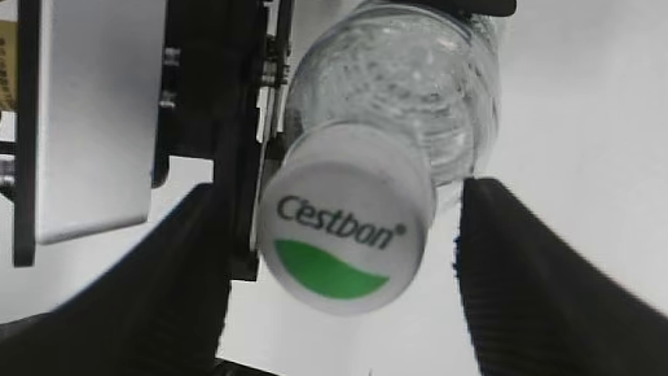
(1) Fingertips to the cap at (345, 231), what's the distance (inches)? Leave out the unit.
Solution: 0.4
